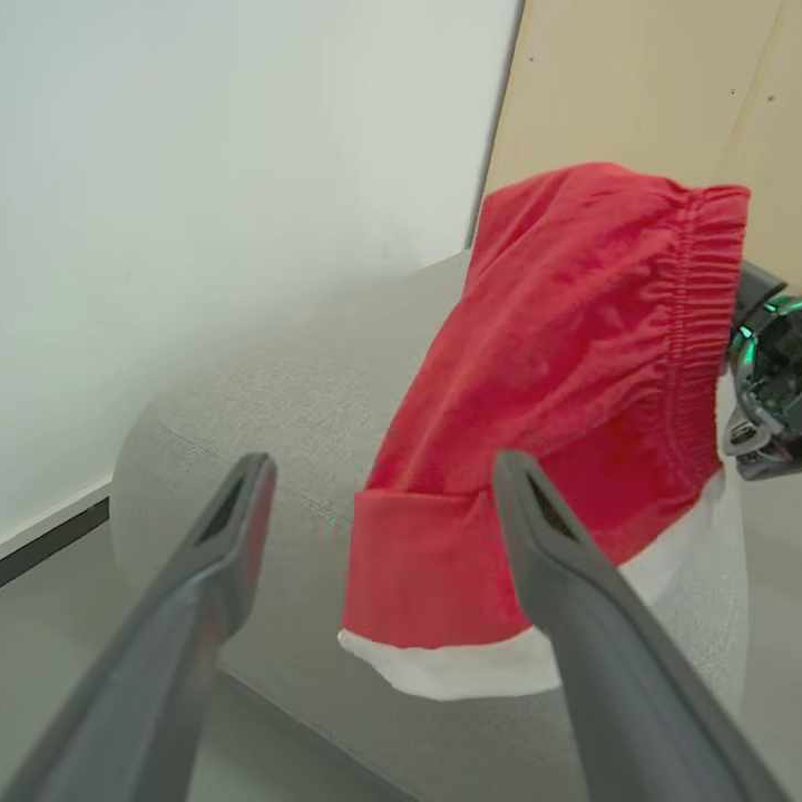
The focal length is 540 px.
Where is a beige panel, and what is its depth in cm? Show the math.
Pixel: (661, 89)
Opposite edges: (505, 95), (743, 95)
Size in the image = 743 - 505 = 238 px
Physical size ~ 53.9 cm
Depth = focal length * physical size / size in the image = 540 * 53.9 / 238 = 122.3 cm
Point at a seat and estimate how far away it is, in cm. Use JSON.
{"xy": [282, 402], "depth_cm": 49.9}
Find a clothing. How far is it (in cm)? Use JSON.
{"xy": [574, 368], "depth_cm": 18.6}
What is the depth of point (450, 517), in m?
0.209
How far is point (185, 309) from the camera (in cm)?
80.2
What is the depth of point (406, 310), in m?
0.691
